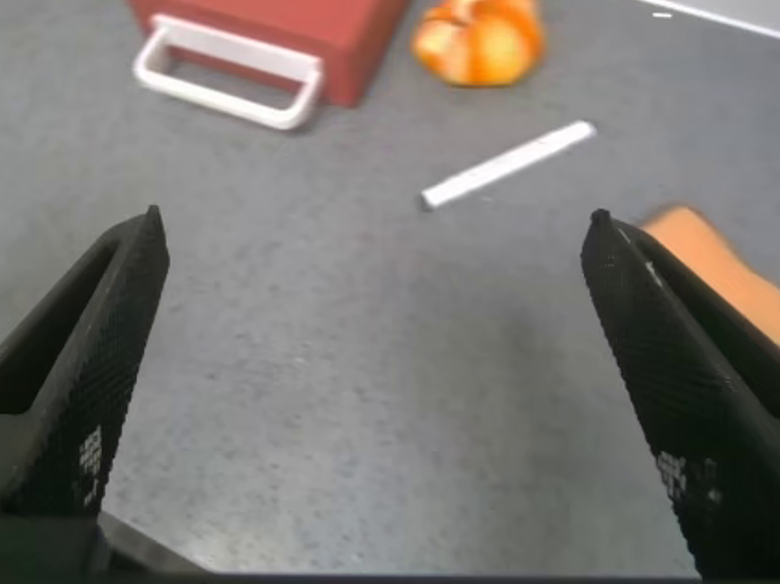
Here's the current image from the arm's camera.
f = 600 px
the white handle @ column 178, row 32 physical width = 6 cm
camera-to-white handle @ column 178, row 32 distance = 49 cm
